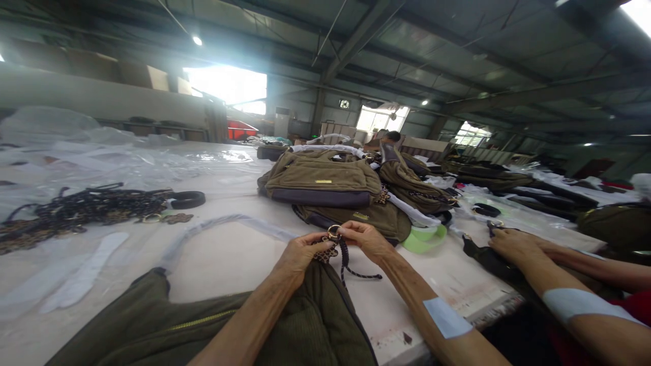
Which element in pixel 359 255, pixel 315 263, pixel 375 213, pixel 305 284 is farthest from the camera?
pixel 375 213

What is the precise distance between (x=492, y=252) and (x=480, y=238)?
13.0cm

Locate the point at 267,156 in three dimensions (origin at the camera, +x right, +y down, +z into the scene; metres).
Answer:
(-0.425, -0.243, 1.153)

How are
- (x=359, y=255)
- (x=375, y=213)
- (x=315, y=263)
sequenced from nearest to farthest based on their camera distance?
1. (x=315, y=263)
2. (x=359, y=255)
3. (x=375, y=213)

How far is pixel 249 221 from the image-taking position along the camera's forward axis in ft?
1.445

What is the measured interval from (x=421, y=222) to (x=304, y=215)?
0.333 metres

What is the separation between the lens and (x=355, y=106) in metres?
6.865

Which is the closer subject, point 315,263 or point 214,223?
point 315,263

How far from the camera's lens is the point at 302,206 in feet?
1.391

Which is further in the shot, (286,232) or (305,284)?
(286,232)

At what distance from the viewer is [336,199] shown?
0.409 meters

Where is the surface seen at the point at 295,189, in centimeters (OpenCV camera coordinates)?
(-8.2, 2.7, 41.6)

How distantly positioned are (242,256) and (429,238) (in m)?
0.515

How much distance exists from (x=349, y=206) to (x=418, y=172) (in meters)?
1.130

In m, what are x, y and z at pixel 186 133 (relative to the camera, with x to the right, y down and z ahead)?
(-1.773, -0.804, 2.011)

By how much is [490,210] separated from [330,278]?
929mm

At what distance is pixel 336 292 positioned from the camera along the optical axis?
9.81 inches

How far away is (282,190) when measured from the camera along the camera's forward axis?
0.418 metres

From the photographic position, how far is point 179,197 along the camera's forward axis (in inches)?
19.17

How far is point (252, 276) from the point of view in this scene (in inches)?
11.81

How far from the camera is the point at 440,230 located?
50.2cm

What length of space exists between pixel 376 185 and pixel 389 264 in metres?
0.240
